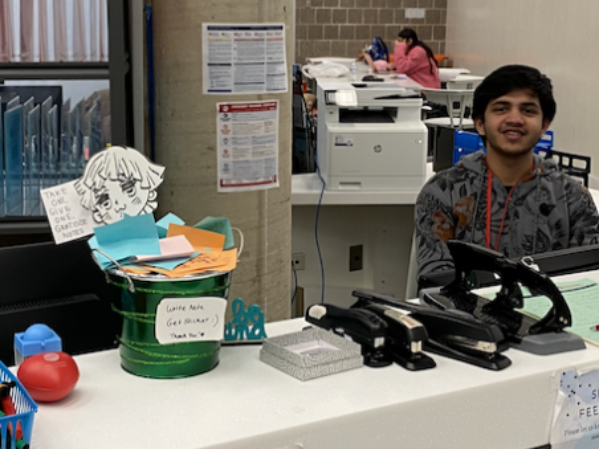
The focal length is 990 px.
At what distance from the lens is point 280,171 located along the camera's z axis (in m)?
2.94

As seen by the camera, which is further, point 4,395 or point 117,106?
point 117,106

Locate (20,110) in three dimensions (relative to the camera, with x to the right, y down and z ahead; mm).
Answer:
(-805, -329, 2865)

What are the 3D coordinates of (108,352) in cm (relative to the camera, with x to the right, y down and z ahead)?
(-26, 17, 135)

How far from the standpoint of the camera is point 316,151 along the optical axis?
13.9 feet

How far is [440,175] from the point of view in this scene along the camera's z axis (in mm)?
2819

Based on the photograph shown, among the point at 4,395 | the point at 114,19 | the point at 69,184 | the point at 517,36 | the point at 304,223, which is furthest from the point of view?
the point at 517,36

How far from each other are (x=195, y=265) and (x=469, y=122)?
3911 mm

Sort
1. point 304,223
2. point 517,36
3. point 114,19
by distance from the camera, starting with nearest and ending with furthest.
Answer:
point 114,19
point 304,223
point 517,36

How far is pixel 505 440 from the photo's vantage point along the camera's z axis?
4.22 feet

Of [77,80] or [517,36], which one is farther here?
[517,36]

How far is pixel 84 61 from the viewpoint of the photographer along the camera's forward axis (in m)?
2.77

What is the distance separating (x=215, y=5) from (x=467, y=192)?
0.88 metres

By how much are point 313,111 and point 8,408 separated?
11.7ft

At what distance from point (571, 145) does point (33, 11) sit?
694cm

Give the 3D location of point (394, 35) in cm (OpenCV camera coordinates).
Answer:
(119, -237, 1236)

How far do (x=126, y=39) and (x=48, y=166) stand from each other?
1.45 ft

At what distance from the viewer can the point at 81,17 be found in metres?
2.80

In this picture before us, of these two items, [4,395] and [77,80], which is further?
[77,80]

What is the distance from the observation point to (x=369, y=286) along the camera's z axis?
14.1 feet

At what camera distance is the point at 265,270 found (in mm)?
2966

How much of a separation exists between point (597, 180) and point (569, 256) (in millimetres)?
6882

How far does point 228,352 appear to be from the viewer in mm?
1353
